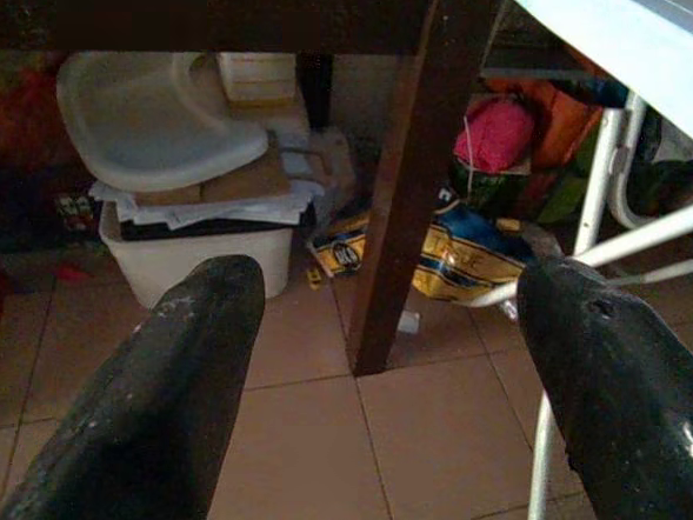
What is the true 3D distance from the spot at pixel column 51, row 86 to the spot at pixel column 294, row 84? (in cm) 42.7 centimetres
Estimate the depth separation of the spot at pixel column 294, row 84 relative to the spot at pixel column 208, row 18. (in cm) 55.3 centimetres
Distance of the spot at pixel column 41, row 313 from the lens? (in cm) 92.7 centimetres
